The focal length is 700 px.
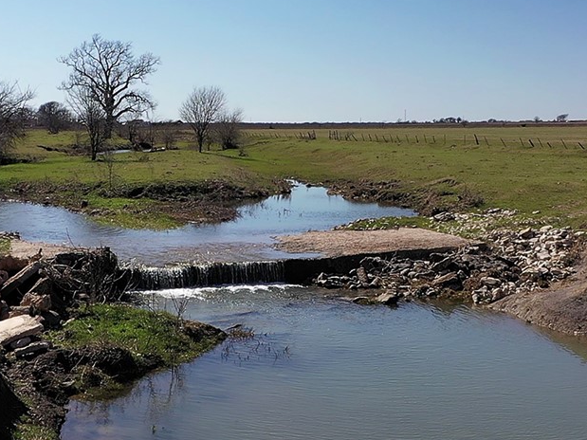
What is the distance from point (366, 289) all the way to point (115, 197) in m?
22.3

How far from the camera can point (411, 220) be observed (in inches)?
1286

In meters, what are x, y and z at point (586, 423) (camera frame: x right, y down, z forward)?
(5.27, 3.68, 13.02)

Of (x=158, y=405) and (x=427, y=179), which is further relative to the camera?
(x=427, y=179)

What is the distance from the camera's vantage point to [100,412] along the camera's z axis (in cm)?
1217

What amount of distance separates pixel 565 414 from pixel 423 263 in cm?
1130

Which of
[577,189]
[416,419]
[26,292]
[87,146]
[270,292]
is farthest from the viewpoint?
[87,146]

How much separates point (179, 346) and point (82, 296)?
3374mm

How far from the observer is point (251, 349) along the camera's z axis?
1635 centimetres

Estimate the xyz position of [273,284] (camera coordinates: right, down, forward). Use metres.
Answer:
(-0.68, 2.15, 23.29)

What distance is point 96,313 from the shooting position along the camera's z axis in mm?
16403

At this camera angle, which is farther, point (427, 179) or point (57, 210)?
point (427, 179)

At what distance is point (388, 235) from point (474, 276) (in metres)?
5.87

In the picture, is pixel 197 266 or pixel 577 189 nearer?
pixel 197 266

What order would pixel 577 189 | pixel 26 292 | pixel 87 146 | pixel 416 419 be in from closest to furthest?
pixel 416 419 → pixel 26 292 → pixel 577 189 → pixel 87 146

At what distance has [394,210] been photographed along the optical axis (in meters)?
40.0

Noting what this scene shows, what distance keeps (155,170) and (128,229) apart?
18576 mm

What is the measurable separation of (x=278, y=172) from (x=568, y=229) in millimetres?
39184

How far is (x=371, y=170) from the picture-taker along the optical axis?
182ft

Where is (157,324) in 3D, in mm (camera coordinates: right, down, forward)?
(-3158, 2437, 16145)

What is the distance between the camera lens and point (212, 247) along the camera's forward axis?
26.9 metres

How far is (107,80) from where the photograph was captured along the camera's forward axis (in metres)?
70.2

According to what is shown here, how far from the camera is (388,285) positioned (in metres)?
22.7
